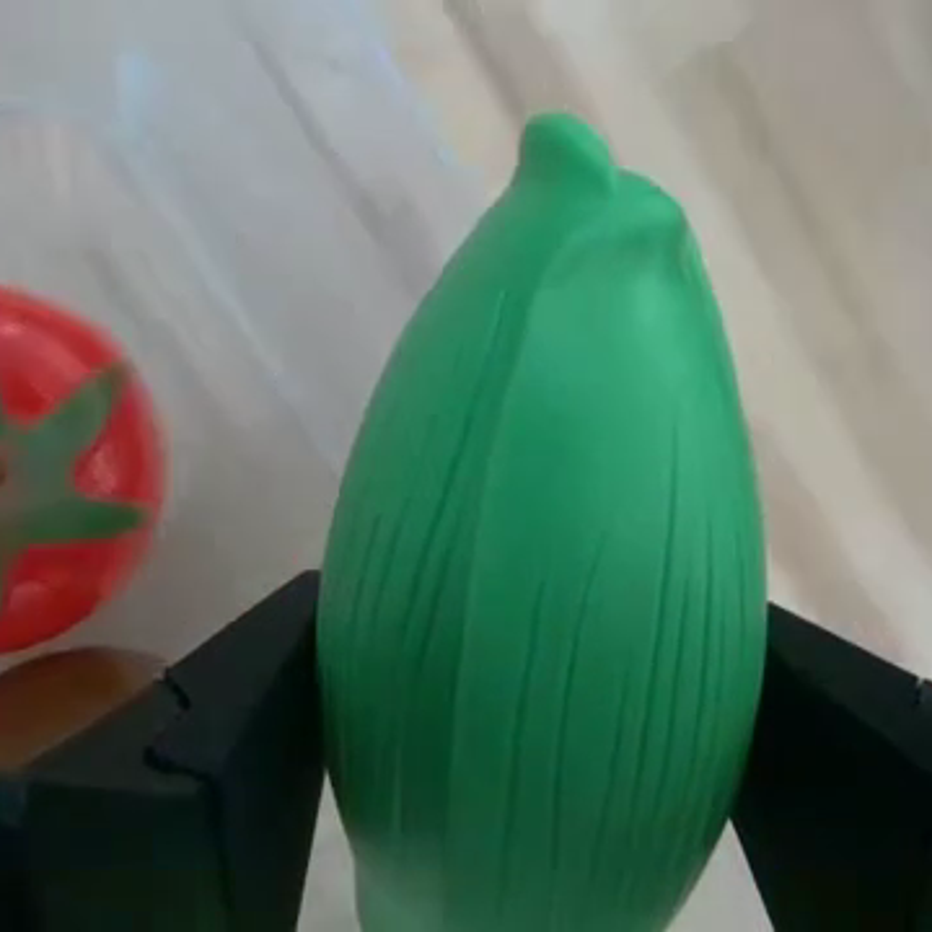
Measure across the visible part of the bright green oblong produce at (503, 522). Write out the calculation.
Real size ≈ 3.9 cm
Opposite edges: (332, 522), (762, 522)
Size in pixels = 762 - 332 = 430 px
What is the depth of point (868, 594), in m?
0.231
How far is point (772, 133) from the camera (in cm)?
23.3
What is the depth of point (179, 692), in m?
0.073
